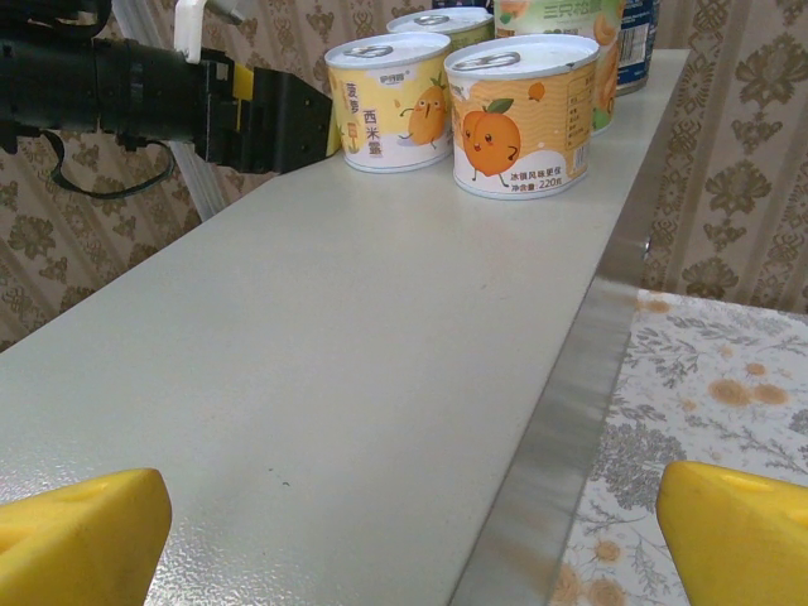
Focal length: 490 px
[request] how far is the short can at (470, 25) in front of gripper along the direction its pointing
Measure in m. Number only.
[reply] 0.285
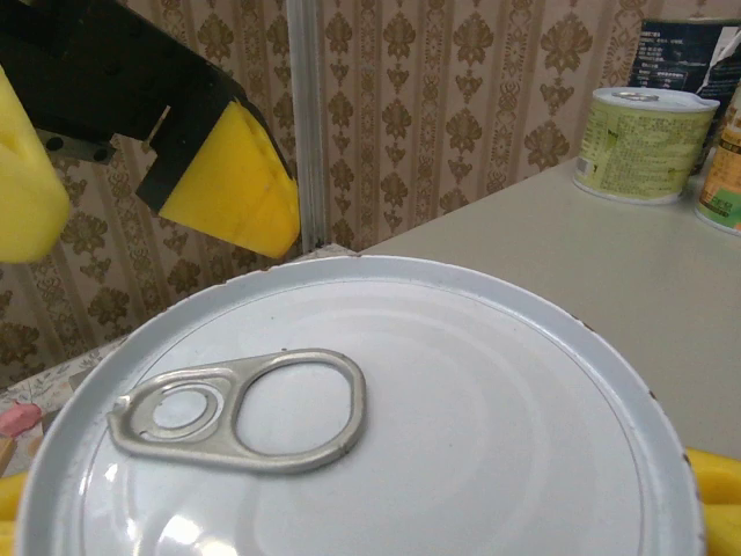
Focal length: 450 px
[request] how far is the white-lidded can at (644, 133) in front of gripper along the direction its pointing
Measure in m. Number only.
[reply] 0.220
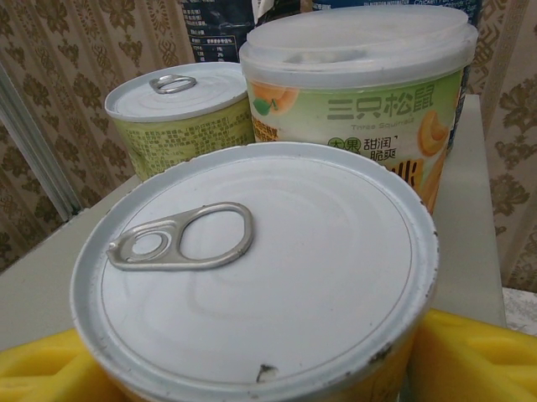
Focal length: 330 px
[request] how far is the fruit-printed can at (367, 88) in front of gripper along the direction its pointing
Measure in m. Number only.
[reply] 0.018
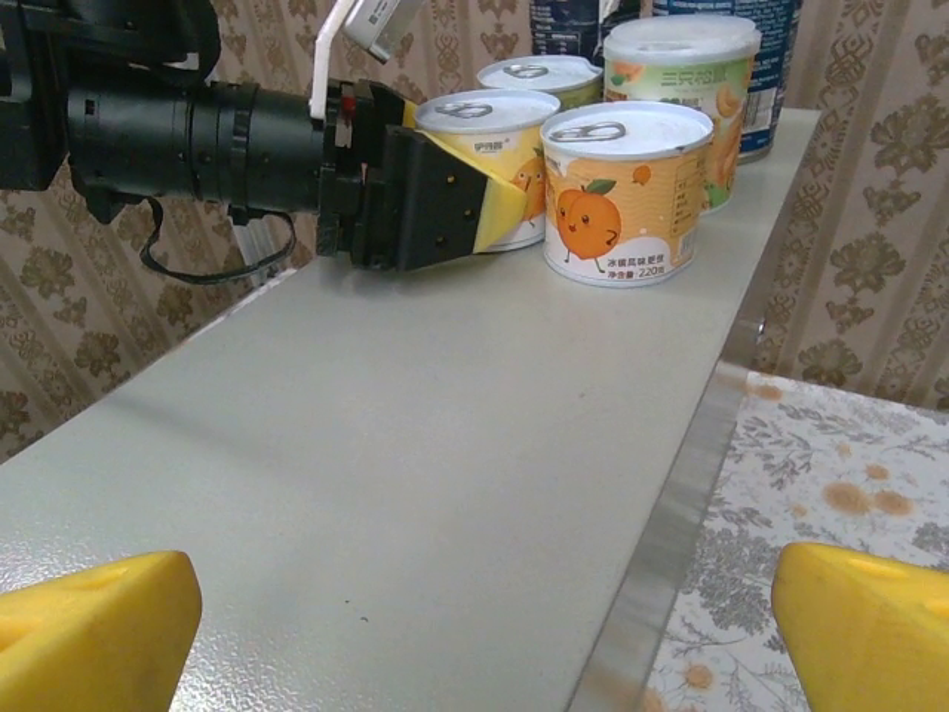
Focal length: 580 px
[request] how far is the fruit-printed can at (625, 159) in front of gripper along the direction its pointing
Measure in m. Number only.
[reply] 0.170
